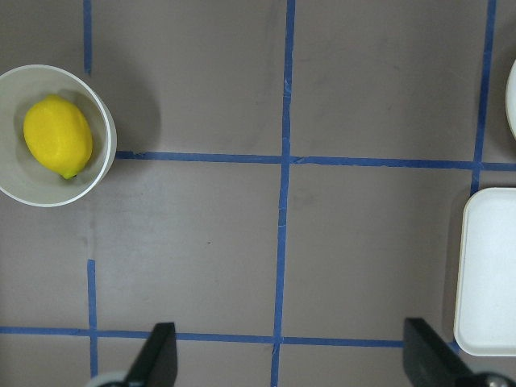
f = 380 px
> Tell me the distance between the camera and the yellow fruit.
414 mm.
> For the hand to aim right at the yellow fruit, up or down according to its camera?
Up.
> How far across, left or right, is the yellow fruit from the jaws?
237 mm left.
